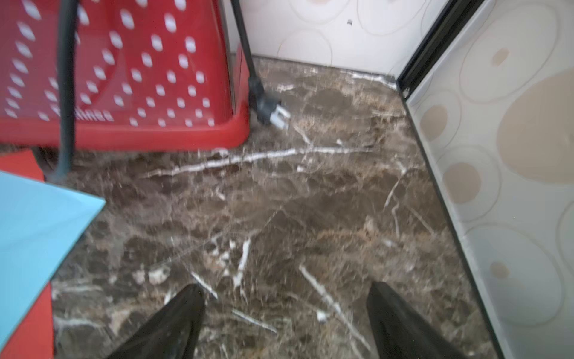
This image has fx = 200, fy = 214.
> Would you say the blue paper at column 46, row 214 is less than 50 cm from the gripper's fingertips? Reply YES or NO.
YES
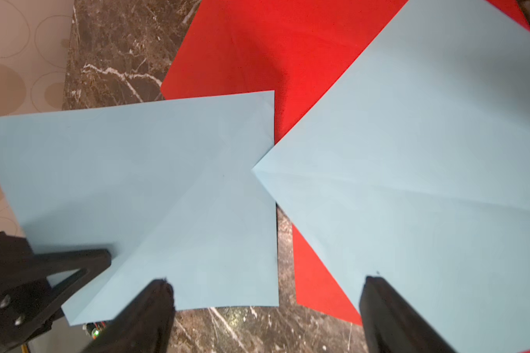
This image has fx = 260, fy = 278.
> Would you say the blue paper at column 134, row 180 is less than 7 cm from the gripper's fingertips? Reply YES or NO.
NO
